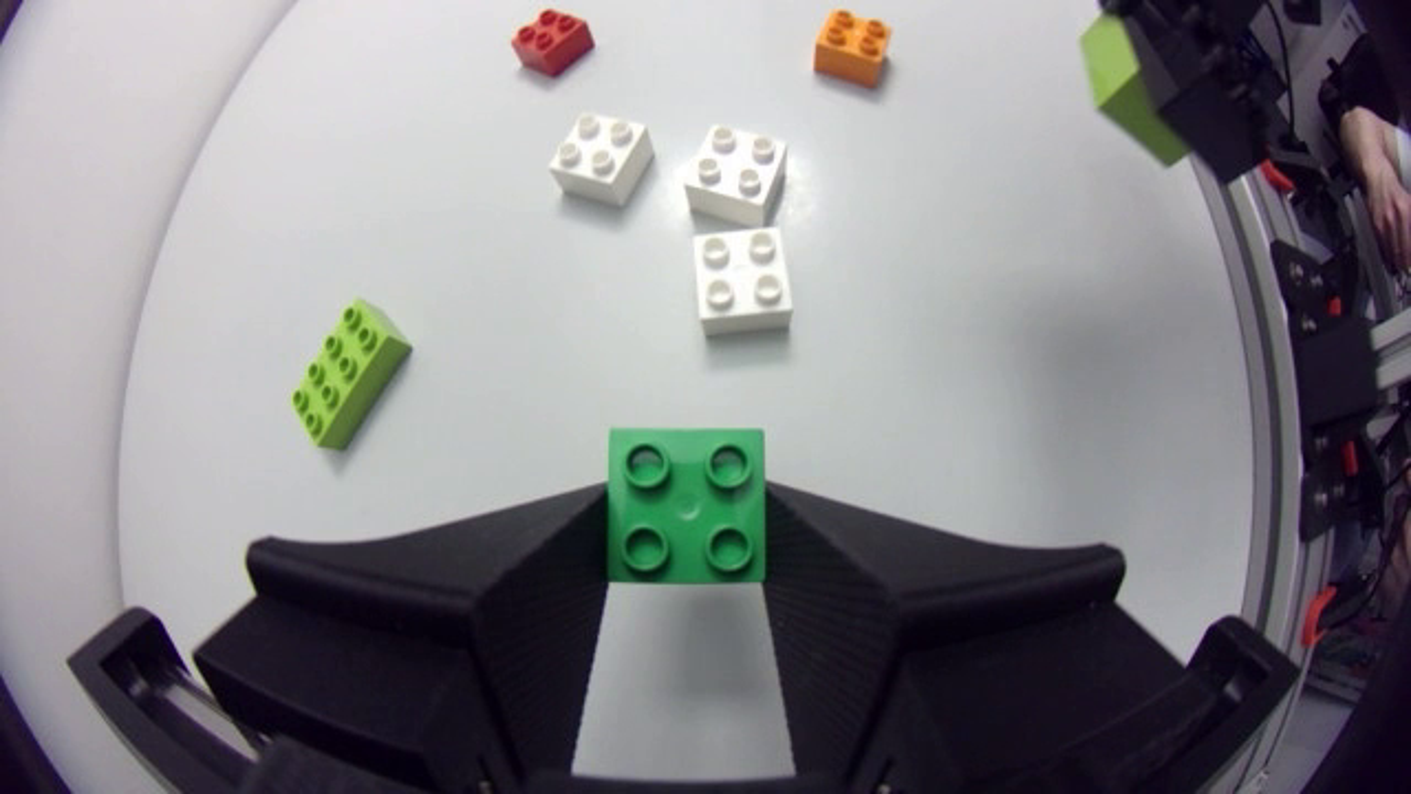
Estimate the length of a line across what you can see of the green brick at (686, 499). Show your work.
True size ≈ 3.0 cm
Edges: (686, 428), (686, 583)
Size in the image = 583 − 428 = 155 px
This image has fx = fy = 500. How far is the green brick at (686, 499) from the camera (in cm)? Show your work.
Depth = focal length × true size / size in the image = 500 × 3.0 / 155 = 9.7 cm
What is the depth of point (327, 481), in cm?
19.2
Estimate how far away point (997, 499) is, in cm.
15.2
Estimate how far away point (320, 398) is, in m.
0.177
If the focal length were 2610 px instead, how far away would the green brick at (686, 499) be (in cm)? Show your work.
Depth = focal length × true size / size in the image = 2610 × 3.0 / 155 = 50.5 cm
